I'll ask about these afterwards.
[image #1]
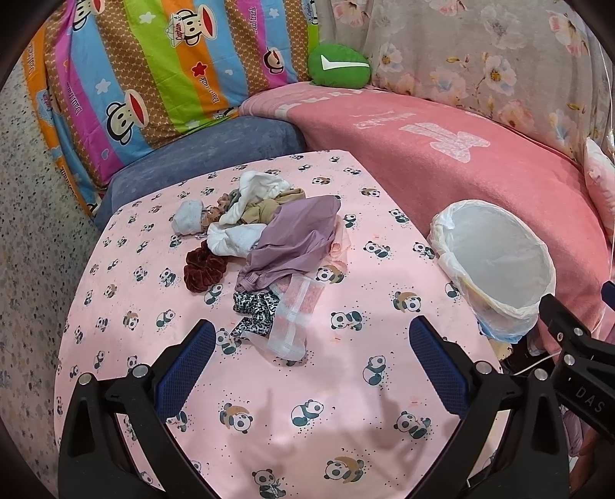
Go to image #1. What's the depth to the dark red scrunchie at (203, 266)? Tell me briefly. Maybe 301 mm.
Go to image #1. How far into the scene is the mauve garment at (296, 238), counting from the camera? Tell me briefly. It's 256 mm away.
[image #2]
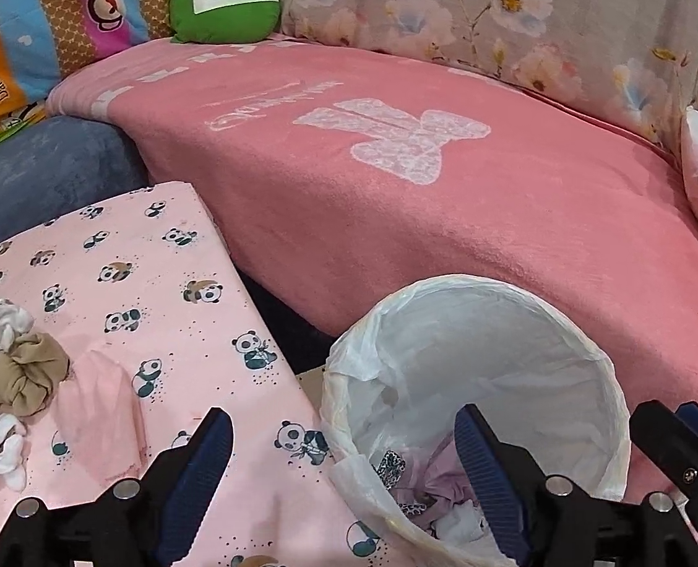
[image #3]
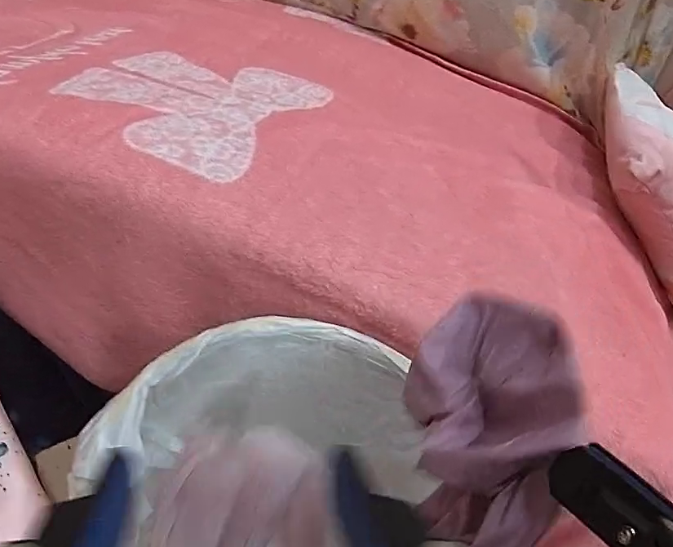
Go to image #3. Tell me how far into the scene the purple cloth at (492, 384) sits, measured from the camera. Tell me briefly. 163 mm, roughly.
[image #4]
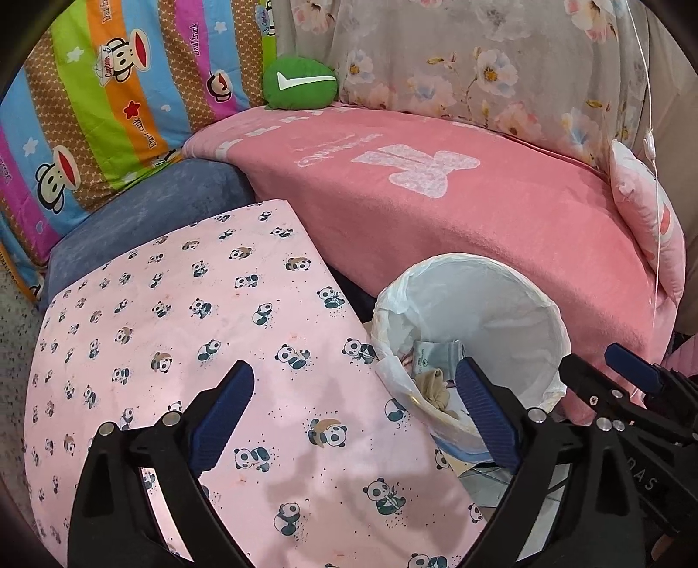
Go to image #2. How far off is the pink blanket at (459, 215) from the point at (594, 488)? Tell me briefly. They're about 272 mm apart.
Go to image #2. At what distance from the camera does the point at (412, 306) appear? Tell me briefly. 320 mm from the camera.
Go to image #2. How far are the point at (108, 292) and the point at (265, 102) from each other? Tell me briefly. That's roughly 374 mm.
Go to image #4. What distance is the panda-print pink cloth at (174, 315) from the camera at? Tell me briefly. The depth is 301 mm.
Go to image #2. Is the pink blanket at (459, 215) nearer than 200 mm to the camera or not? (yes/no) no
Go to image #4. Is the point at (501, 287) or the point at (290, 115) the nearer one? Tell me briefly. The nearer one is the point at (501, 287).
